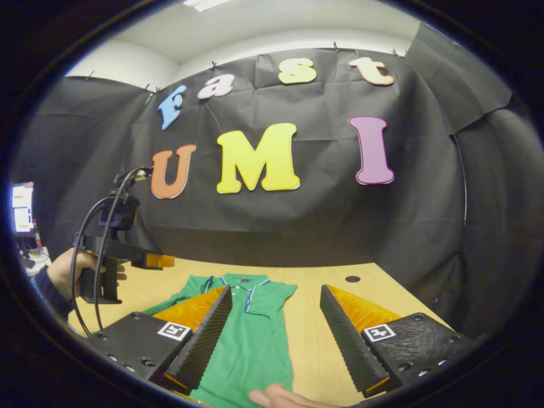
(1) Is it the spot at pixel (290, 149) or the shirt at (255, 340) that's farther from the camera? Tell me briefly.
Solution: Probably the spot at pixel (290, 149).
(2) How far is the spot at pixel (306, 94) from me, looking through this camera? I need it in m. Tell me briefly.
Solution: 0.689 m from the camera.
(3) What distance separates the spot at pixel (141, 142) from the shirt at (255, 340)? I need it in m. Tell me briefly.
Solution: Close to 1.297 m.
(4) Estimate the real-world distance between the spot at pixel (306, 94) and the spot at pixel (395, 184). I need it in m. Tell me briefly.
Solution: 0.596 m
